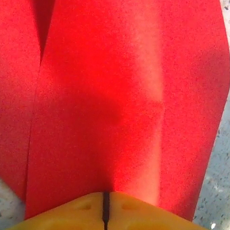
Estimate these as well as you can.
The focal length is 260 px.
the paper seen at x=122, y=82 depth from viewpoint: 83mm.
the point at x=197, y=7 depth estimate: 98mm.
the point at x=219, y=222 depth value: 174mm.
the point at x=107, y=109 distance from viewpoint: 82mm.
the point at x=102, y=27 camera distance: 73mm.
depth at the point at x=4, y=163: 66mm.
